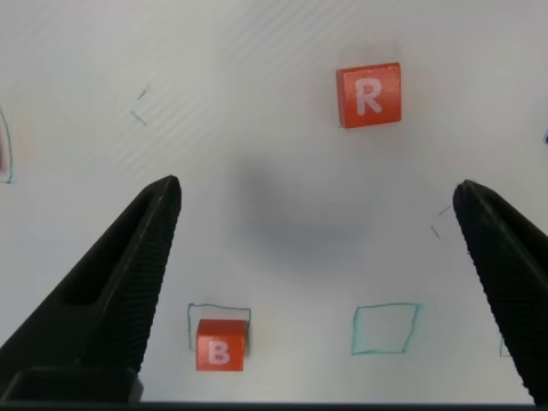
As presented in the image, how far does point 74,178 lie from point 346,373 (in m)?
0.217

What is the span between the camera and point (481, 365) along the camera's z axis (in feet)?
0.864

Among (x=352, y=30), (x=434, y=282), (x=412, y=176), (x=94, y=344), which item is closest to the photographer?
(x=94, y=344)

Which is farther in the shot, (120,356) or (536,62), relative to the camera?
(536,62)

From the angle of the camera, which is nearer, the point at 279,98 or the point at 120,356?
the point at 120,356

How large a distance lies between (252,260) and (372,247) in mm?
75

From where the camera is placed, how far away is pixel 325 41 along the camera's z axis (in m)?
0.187

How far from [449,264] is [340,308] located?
76 millimetres

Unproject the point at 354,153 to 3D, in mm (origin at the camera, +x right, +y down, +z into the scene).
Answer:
(46, -29, 207)

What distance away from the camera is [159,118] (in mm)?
197

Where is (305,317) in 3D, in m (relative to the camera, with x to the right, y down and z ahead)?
(0.021, 0.074, 0.242)

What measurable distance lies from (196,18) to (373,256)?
0.546 ft

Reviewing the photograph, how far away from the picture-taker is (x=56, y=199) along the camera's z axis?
8.23 inches

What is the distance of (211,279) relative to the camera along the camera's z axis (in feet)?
0.752

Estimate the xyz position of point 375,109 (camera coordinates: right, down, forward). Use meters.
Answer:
(0.051, -0.048, 0.182)

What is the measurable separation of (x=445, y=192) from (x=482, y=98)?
0.056 m

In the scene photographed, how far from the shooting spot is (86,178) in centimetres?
20.6

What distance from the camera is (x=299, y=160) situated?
8.14 inches

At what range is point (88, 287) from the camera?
0.274ft

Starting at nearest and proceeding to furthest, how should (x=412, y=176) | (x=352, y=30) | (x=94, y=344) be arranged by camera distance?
1. (x=94, y=344)
2. (x=352, y=30)
3. (x=412, y=176)

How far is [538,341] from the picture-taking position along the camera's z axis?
0.261 ft

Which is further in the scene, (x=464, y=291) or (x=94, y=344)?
(x=464, y=291)

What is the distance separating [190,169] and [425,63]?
0.456 ft
